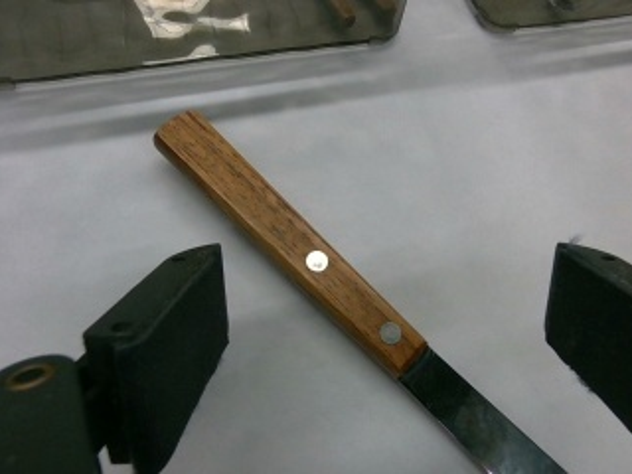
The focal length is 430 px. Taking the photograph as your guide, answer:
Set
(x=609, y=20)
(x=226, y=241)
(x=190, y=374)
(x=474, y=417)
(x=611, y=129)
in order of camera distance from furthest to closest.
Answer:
(x=609, y=20) > (x=611, y=129) > (x=226, y=241) > (x=474, y=417) > (x=190, y=374)

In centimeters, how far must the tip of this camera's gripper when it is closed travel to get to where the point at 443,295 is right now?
2.6

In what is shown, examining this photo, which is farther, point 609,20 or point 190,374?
point 609,20

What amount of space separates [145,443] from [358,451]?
2.43 inches

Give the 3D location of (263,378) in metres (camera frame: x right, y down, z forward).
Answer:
(-0.014, 0.037, 0.115)

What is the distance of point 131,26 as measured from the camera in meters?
0.135

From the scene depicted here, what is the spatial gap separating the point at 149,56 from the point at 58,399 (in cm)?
12.2

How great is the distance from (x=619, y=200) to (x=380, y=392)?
0.365 feet

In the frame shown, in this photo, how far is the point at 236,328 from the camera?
0.120 metres

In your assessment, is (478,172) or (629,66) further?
(629,66)

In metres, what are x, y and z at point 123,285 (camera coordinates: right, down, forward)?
(-0.053, 0.013, 0.124)

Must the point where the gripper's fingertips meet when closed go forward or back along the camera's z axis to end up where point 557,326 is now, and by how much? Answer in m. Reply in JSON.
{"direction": "back", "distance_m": 0.023}

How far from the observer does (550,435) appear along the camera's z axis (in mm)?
112

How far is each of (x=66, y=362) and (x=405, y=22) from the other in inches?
6.65

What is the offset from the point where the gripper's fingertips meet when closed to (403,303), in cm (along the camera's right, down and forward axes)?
(0.7, 1.2, 1.3)

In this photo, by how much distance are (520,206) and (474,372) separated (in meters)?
0.060

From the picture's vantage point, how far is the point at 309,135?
0.148 m

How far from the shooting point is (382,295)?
0.414ft

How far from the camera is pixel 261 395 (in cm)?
11.3

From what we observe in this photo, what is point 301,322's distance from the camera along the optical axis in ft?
0.399

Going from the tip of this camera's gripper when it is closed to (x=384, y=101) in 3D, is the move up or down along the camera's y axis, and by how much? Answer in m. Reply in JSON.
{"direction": "up", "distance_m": 0.057}

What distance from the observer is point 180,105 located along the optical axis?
0.149 m

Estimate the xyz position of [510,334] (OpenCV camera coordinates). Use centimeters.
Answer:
(5.8, 2.9, 12.3)

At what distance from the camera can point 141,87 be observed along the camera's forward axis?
0.494 ft

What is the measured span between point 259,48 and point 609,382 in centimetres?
14.3

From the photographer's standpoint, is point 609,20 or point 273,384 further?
point 609,20

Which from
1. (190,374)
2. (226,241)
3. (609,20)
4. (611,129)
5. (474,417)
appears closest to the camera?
(190,374)
